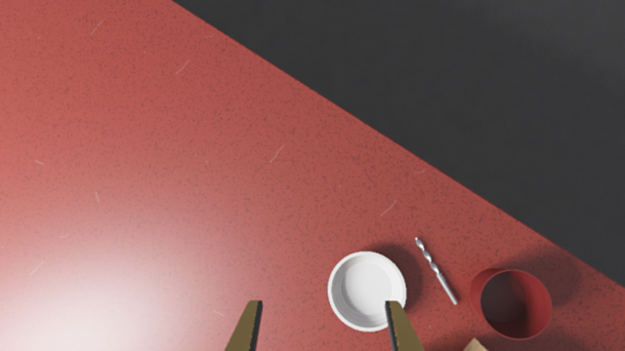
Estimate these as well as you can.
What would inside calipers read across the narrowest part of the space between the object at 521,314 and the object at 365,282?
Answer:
68 millimeters
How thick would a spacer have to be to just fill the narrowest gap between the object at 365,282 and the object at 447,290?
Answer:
36 millimeters
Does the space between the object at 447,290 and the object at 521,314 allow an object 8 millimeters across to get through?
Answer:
yes
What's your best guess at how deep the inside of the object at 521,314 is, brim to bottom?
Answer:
43 millimeters
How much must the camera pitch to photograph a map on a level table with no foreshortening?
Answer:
11°
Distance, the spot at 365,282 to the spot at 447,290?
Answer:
88 millimeters
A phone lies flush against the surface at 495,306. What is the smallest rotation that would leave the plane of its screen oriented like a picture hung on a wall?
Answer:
90°
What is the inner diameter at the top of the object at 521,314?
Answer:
62 millimeters
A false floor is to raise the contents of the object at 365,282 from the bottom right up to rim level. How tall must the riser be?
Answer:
16 millimeters
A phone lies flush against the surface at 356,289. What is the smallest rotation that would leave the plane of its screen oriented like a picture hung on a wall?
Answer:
90°
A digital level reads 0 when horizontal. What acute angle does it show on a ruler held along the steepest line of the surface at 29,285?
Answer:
0°
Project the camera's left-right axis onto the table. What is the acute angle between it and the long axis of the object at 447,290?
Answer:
60°
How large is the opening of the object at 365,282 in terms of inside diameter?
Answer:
76 millimeters
